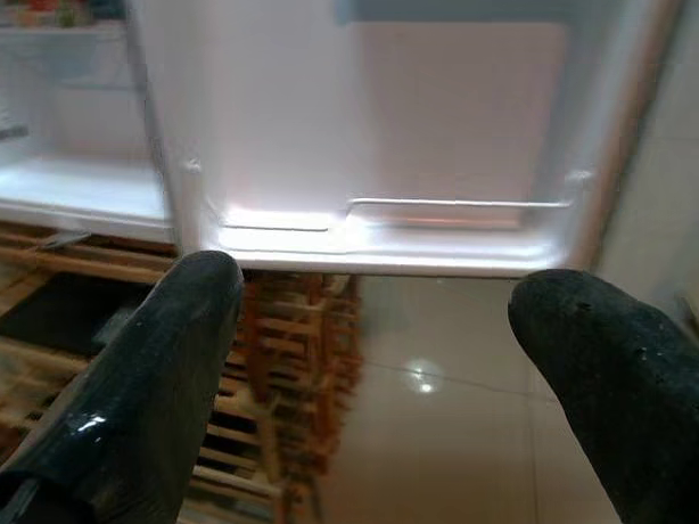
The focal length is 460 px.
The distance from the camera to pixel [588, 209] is 12.1 inches.
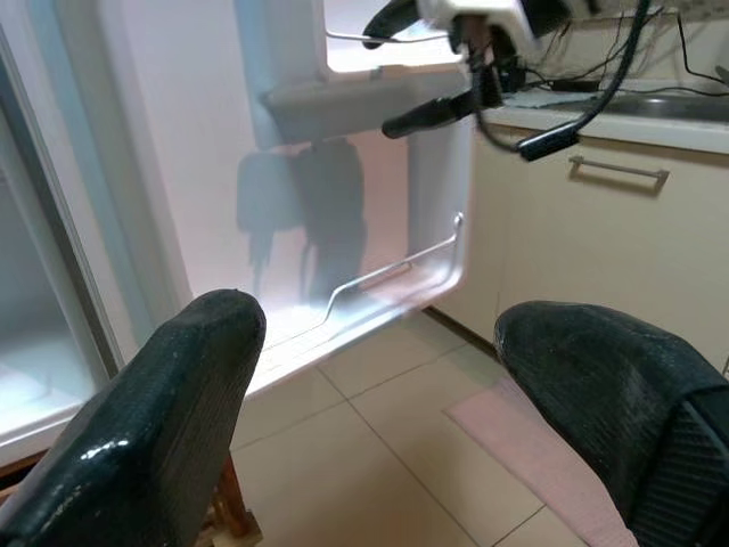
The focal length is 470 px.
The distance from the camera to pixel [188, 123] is 12.7 inches.
